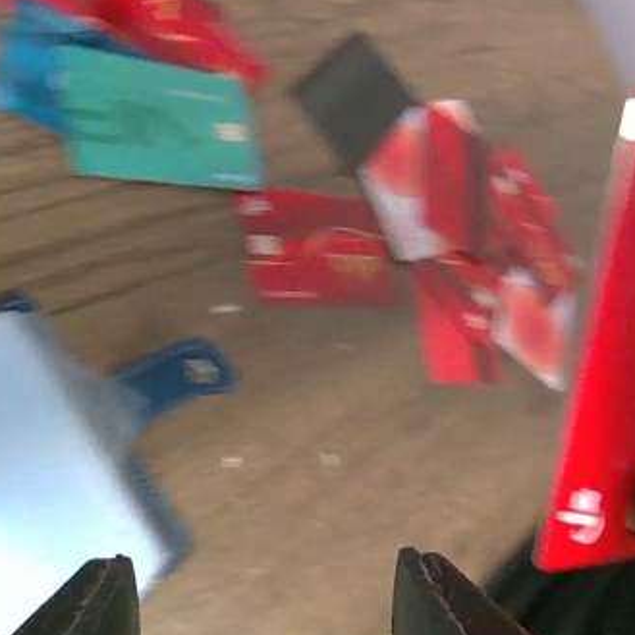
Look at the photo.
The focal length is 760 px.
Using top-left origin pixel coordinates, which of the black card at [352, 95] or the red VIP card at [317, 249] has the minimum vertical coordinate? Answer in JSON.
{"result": "the black card"}
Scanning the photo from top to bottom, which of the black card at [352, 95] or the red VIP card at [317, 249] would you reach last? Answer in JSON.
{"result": "the red VIP card"}
